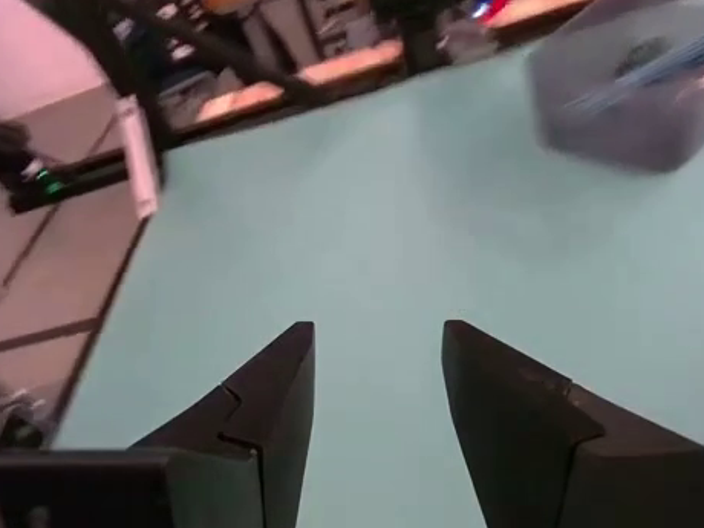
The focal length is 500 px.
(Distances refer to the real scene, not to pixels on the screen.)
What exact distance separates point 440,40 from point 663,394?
1.540 ft

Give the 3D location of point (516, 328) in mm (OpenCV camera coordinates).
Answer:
(109, 42, 332)

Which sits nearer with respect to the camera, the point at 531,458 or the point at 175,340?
the point at 531,458

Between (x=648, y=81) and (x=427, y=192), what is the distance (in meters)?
0.212

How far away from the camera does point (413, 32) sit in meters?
0.581

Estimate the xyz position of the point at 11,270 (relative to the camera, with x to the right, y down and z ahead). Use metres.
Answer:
(-1.526, 0.027, 2.176)

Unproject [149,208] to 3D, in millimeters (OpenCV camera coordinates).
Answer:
(-248, -68, 600)

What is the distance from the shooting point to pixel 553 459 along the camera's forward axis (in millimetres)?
65

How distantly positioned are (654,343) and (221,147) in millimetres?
539

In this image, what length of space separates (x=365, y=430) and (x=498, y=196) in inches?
9.10

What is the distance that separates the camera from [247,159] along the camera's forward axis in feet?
1.984

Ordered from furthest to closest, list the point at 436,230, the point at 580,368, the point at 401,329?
the point at 436,230 → the point at 401,329 → the point at 580,368

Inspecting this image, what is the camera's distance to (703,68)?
1.375ft

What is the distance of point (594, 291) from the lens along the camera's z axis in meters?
0.334

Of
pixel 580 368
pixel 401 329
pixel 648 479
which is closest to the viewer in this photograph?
pixel 648 479

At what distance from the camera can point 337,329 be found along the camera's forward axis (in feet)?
1.243

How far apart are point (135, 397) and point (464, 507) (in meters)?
0.267

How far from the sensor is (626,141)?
1.265ft

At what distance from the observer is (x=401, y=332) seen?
14.12 inches

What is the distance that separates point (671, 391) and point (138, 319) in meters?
0.421

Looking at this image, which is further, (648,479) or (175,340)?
(175,340)

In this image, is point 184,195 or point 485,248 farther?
point 184,195

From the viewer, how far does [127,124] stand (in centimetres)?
61.0
